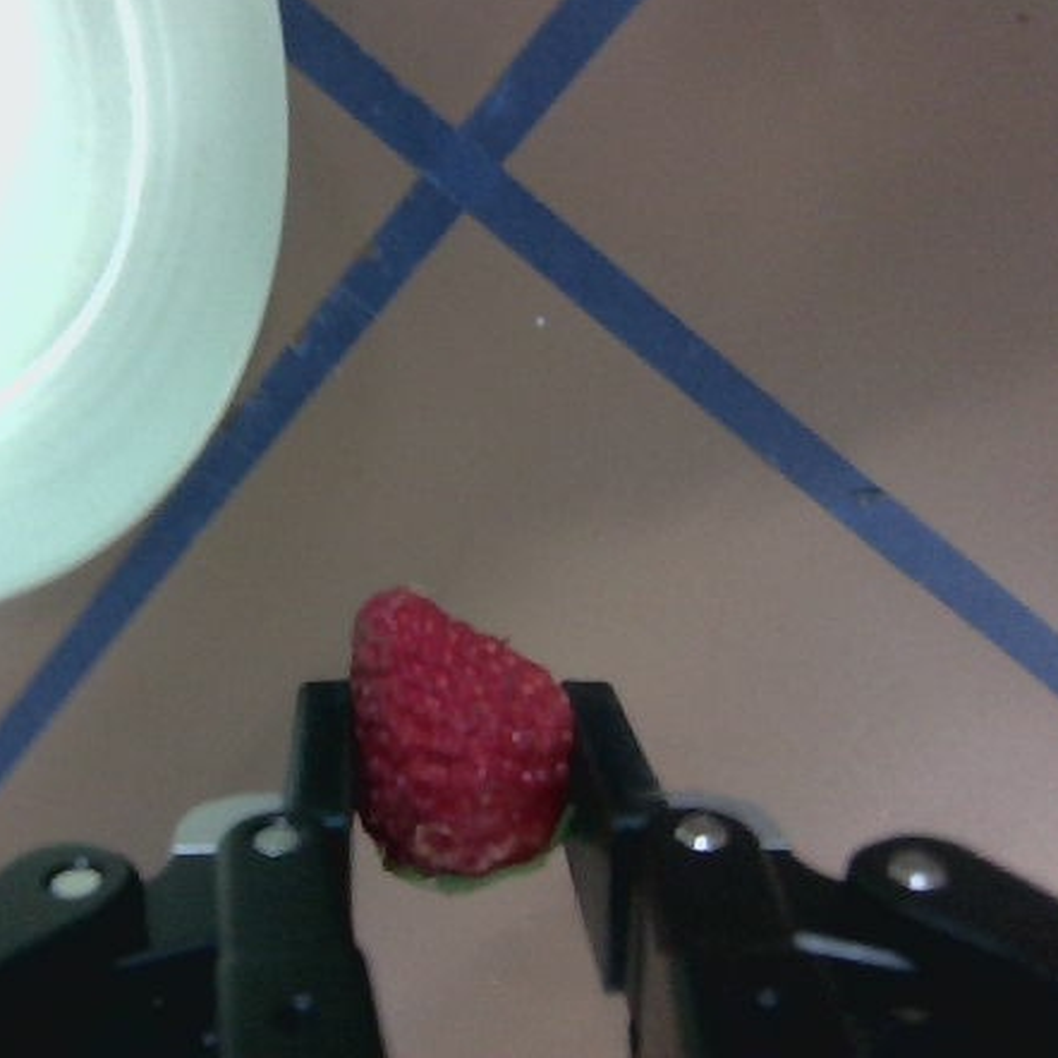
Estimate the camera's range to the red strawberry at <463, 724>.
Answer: Around 13.3 centimeters.
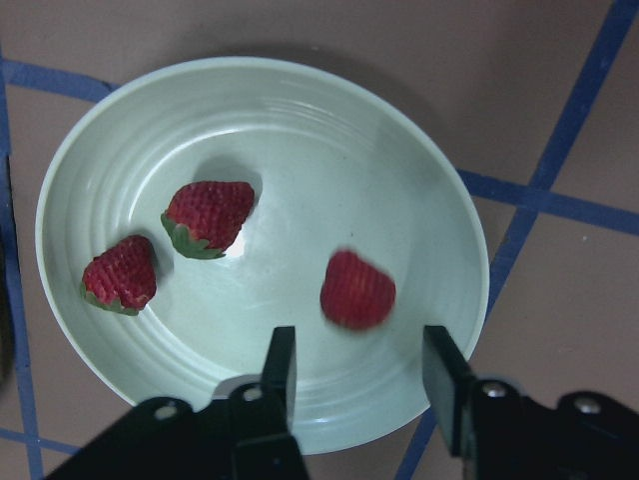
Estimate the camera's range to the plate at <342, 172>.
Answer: Around 19.8 centimeters.
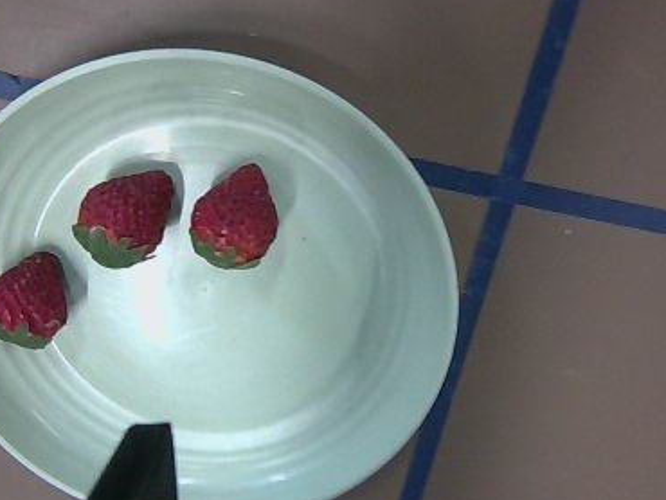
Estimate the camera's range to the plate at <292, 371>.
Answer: Around 34.8 centimeters.
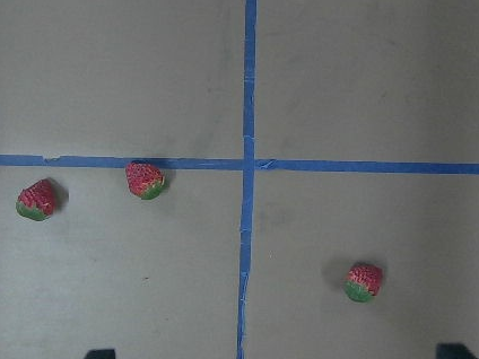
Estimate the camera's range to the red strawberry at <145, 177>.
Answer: Around 45.7 centimeters.
